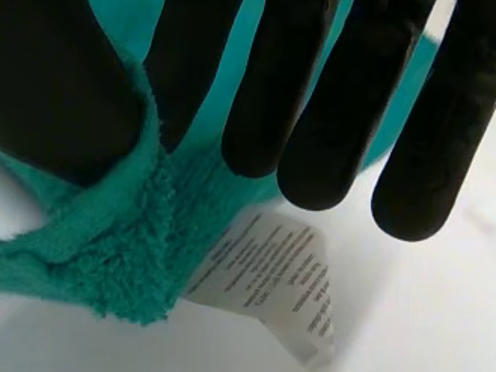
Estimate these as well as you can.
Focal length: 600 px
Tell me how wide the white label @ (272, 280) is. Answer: Roughly 44 millimetres.
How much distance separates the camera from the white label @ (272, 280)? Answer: Roughly 192 millimetres.
